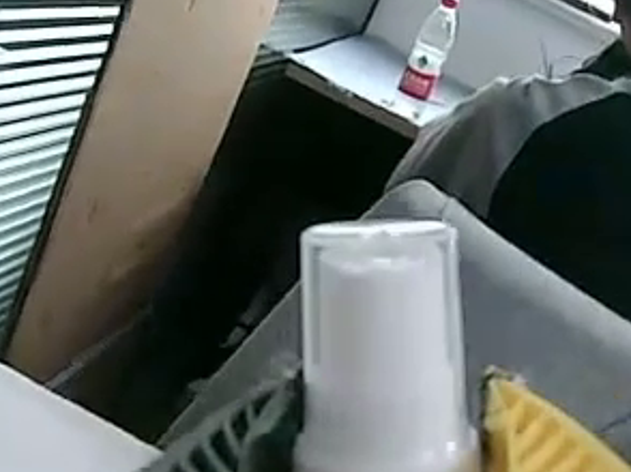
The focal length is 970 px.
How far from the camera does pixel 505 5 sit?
171.5 centimetres

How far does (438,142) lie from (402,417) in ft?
2.66

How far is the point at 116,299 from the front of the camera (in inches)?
48.79

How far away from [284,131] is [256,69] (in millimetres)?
141

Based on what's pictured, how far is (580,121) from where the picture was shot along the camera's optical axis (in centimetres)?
83.7

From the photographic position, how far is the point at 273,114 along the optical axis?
1506 mm

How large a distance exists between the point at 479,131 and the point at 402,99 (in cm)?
55.8

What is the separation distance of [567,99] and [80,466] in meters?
0.52

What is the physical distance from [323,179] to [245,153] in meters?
0.13

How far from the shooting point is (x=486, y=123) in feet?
2.87

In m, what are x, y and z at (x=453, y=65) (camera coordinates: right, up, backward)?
(0.256, 0.317, -1.771)

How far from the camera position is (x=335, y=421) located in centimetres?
11.2

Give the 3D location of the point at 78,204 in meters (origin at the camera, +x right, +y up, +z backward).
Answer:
(-0.244, 0.033, -1.034)

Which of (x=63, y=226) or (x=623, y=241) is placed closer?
(x=623, y=241)

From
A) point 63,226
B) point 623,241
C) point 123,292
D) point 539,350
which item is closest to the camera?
point 539,350

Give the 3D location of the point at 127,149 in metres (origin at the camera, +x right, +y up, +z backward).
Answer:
(-0.200, 0.094, -1.061)

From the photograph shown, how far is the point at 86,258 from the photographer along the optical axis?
110.8 cm

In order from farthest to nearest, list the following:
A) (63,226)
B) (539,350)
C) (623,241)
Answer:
(63,226), (623,241), (539,350)

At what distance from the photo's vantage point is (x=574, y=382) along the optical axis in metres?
0.49

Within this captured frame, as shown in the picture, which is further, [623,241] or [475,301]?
[623,241]

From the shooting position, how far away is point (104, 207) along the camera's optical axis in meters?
1.08

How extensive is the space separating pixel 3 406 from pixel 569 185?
0.49 m

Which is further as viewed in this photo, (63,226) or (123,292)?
(123,292)
